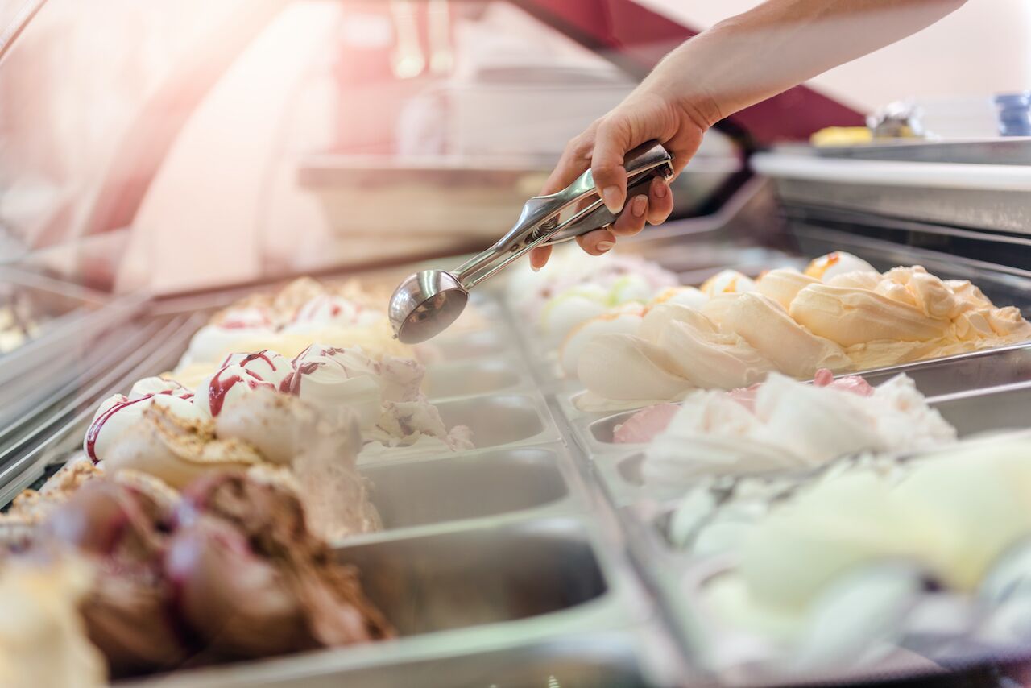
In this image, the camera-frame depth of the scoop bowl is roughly 0.741 metres.
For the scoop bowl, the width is 0.056 metres.
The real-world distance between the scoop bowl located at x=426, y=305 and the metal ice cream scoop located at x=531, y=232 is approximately 0.088 metres.
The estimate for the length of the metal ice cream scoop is 0.223 metres.
